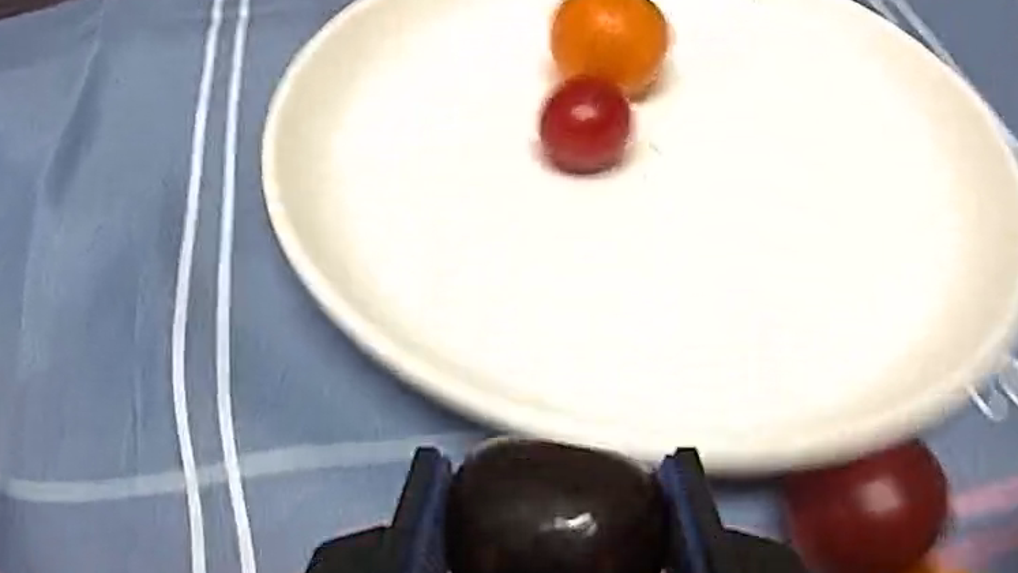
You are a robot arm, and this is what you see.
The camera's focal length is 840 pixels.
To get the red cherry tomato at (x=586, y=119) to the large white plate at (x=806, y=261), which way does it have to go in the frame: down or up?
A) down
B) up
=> A) down
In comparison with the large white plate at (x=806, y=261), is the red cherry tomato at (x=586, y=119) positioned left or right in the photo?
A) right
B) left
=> B) left
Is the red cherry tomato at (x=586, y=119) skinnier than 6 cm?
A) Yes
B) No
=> A) Yes
